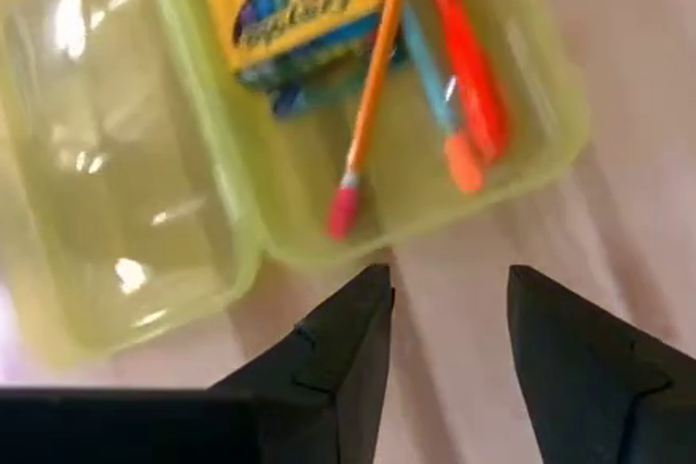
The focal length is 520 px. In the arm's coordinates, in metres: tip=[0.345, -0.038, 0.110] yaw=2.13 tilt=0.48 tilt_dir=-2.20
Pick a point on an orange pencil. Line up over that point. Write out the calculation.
Orange pencil: pixel (375, 69)
Where the gripper would land: (487, 270)
Error right in the image ≈ -0.045 m
Error up in the image ≈ 0.083 m
Image right, in the arm's axes = (cos(yaw), sin(yaw)) = (cos(2.13), sin(2.13)) = (-0.531, 0.848)
Image up, in the arm's axes = (-sin(yaw), cos(yaw)) = (-0.848, -0.531)
Move = error right * image right + error up * image up = -0.045 * (-0.531, 0.848) + 0.083 * (-0.848, -0.531) = (-0.046, -0.082) m
Target = tip + move = (0.345, -0.038) + (-0.046, -0.082) = (0.299, -0.120) m
Distance to move = sqrt((-0.046)^2 + (-0.082)^2) = 0.094 m
Lined up before the move (within 0.02 m)? 0.094 >= 0.02, so no
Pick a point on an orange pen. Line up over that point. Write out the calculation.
Orange pen: pixel (459, 61)
Where the gripper would land: (487, 270)
Error right in the image ≈ -0.009 m
Error up in the image ≈ 0.089 m
Image right, in the arm's axes = (cos(yaw), sin(yaw)) = (cos(2.13), sin(2.13)) = (-0.531, 0.848)
Image up, in the arm's axes = (-sin(yaw), cos(yaw)) = (-0.848, -0.531)
Move = error right * image right + error up * image up = -0.009 * (-0.531, 0.848) + 0.089 * (-0.848, -0.531) = (-0.071, -0.055) m
Target = tip + move = (0.345, -0.038) + (-0.071, -0.055) = (0.274, -0.093) m
Distance to move = sqrt((-0.071)^2 + (-0.055)^2) = 0.090 m
Lined up before the move (within 0.02 m)? 0.090 >= 0.02, so no
